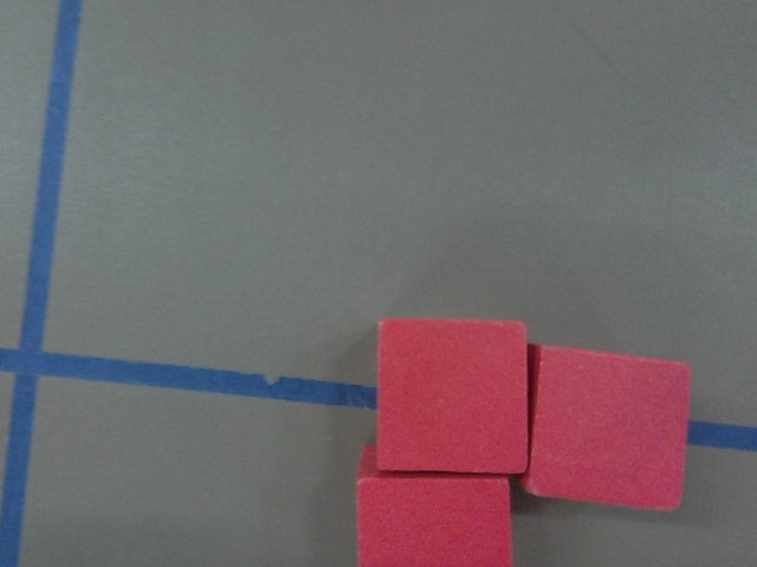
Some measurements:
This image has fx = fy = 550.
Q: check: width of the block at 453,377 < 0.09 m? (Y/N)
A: Y.
